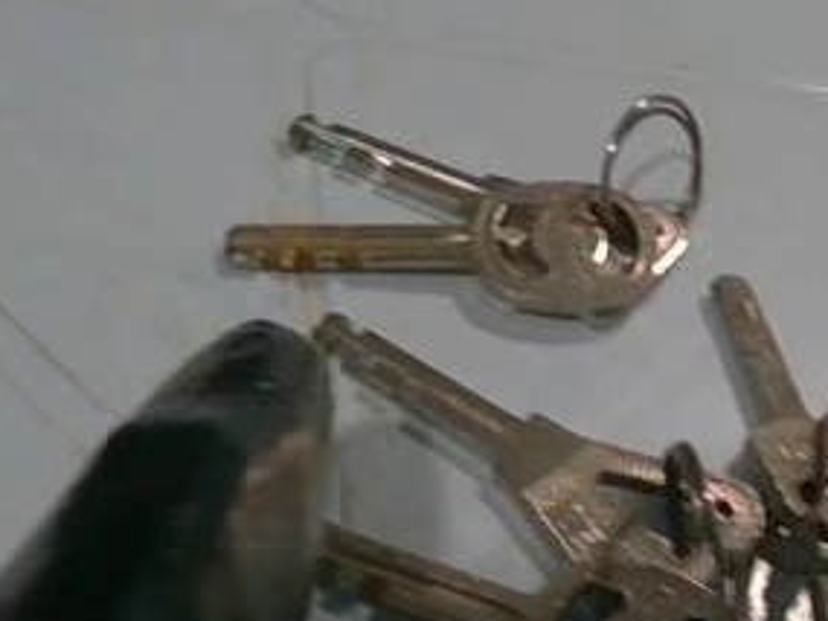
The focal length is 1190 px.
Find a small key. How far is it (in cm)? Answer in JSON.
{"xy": [579, 251], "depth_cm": 15.5}
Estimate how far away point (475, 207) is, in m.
0.16
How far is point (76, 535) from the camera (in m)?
0.07
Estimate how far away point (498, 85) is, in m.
0.18
